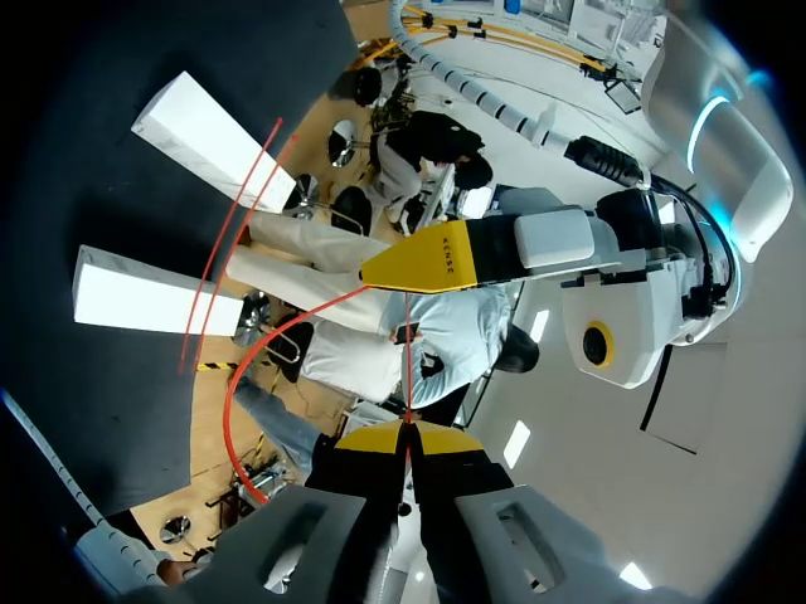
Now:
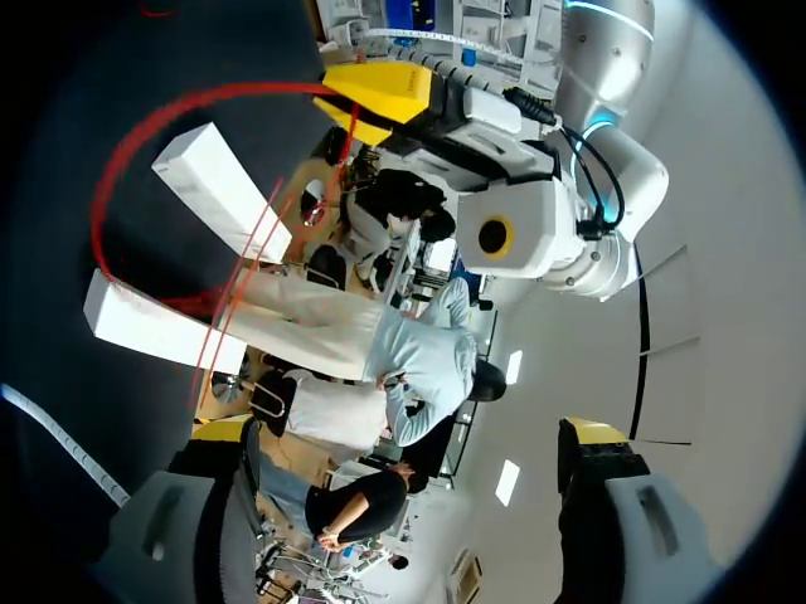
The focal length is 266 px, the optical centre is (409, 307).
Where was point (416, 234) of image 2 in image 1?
[450, 180]
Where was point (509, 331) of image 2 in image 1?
[539, 289]
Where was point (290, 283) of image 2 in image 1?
[311, 228]
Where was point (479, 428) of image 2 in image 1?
[497, 384]
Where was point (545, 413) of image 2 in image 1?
[564, 380]
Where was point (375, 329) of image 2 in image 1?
hidden
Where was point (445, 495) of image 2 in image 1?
hidden
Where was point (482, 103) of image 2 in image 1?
moved
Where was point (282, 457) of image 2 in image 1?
[299, 398]
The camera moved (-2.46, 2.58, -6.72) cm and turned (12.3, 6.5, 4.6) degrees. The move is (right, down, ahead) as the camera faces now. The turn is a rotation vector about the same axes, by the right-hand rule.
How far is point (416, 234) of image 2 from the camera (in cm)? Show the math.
Same point in image 1: (450, 180)
Lens distortion: too large to triangulate
Depth ≈ 223.5 cm
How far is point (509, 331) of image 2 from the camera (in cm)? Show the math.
Same point in image 1: (539, 289)
Lens distortion: too large to triangulate
Depth ≈ 536.9 cm
